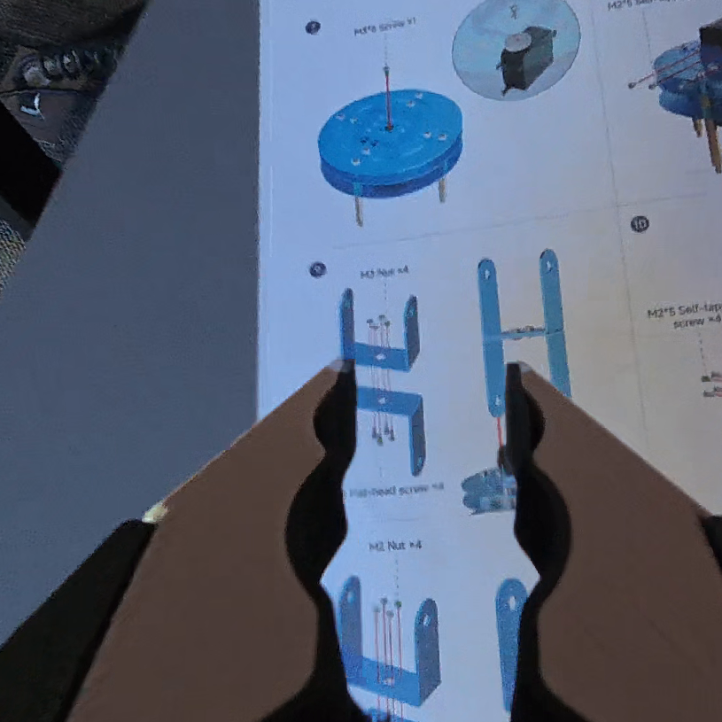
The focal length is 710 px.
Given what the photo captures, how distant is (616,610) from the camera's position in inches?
2.94

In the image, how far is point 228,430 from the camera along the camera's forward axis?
213 mm

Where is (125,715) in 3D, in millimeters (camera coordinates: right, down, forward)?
(-22, 35, 68)

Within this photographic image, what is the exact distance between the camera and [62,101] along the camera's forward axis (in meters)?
1.22

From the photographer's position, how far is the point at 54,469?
21.6cm

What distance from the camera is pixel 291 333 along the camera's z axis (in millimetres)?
220

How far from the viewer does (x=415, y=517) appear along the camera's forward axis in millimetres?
192

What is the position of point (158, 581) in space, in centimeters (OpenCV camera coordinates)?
(-2.3, 2.6, 8.4)

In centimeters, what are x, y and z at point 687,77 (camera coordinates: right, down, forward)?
(9.8, -8.2, 21.2)

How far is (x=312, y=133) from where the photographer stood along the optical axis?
242 mm

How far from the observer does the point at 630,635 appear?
0.07m

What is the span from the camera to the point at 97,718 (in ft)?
0.22
